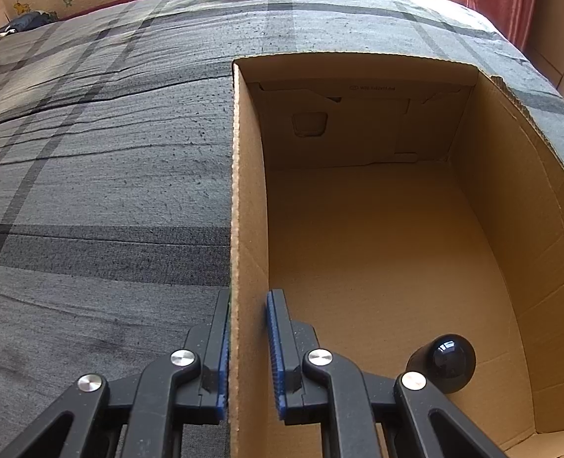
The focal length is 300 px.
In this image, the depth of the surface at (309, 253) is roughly 23.4 cm.
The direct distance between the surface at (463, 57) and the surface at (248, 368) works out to 65.1 cm.
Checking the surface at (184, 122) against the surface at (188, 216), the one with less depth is the surface at (188, 216).
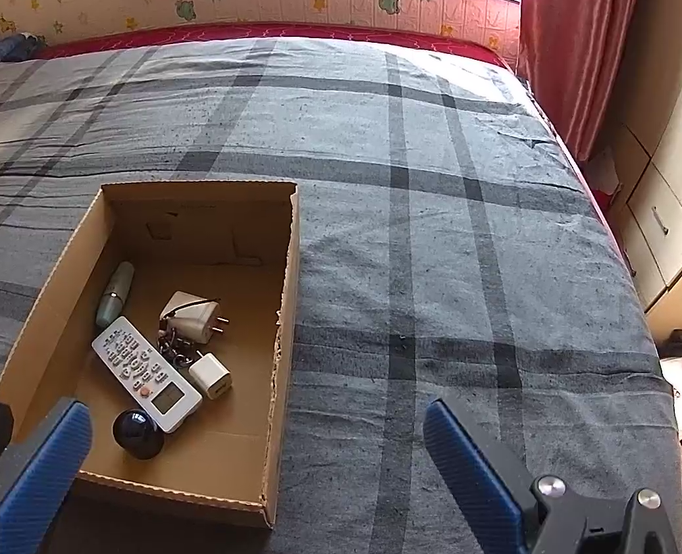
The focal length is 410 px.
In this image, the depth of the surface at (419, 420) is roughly 35.5 cm.
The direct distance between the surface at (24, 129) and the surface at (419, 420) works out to 94.1 cm.
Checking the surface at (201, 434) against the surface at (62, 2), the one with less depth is the surface at (201, 434).
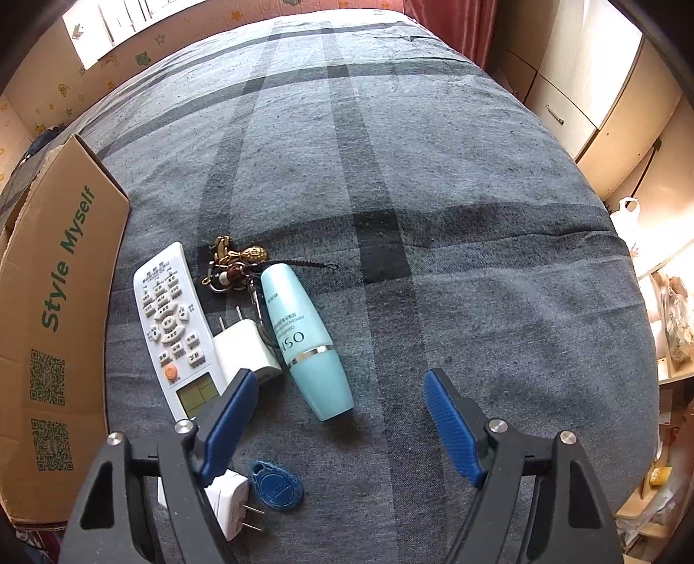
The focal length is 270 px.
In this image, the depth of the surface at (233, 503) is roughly 9.9 cm.
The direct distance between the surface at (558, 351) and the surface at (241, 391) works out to 17.1 cm.
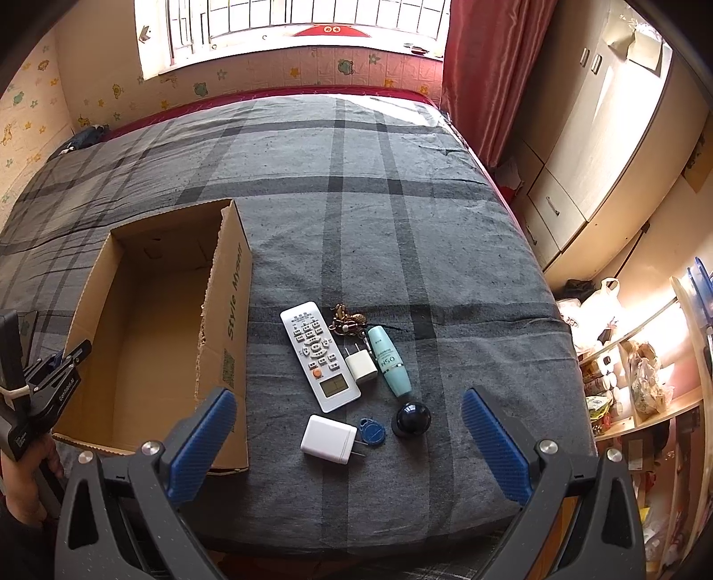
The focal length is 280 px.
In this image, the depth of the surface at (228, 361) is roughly 24.5 cm.
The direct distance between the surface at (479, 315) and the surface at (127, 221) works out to 71.4 cm.
